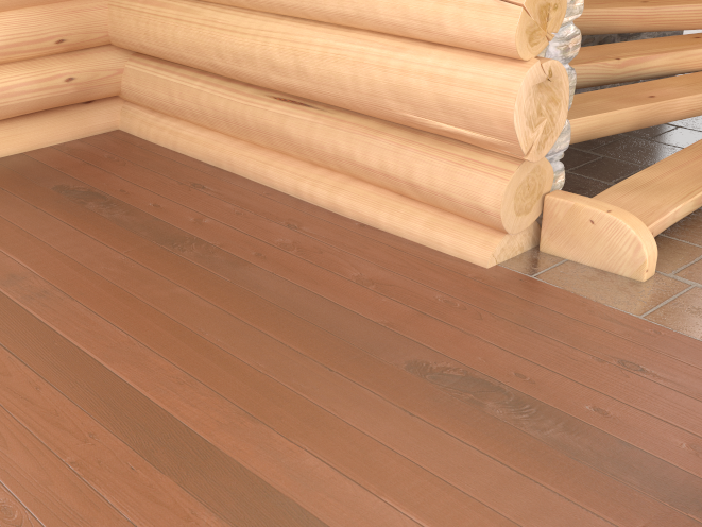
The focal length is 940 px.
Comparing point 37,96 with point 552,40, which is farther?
point 37,96

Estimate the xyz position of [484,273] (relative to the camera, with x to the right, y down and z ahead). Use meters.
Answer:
(0.58, 0.05, 4.12)

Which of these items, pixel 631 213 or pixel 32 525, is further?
pixel 631 213

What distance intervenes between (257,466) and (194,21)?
320 centimetres

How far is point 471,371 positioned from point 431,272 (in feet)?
2.75

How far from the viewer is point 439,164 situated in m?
4.28

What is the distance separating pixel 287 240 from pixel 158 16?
1.89 metres

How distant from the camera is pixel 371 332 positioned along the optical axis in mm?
3635

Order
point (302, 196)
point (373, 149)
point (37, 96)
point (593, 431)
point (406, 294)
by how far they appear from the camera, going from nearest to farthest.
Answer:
point (593, 431)
point (406, 294)
point (373, 149)
point (302, 196)
point (37, 96)

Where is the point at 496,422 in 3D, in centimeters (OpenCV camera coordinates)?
(47, 52, 307)

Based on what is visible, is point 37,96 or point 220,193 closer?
point 220,193

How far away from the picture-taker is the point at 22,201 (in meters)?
4.95

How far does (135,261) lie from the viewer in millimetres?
4241

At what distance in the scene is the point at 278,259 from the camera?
4257mm

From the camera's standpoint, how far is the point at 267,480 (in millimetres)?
2787

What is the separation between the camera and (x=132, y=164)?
18.1 ft

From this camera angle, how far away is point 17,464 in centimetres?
285

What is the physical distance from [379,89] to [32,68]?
2.47m

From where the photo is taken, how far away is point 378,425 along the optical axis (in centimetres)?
306

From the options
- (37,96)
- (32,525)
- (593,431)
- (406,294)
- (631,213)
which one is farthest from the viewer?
(37,96)

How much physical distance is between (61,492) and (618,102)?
134 inches

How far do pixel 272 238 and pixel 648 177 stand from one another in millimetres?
1829

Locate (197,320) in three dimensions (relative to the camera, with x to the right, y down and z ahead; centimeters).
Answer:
(-61, 23, 372)
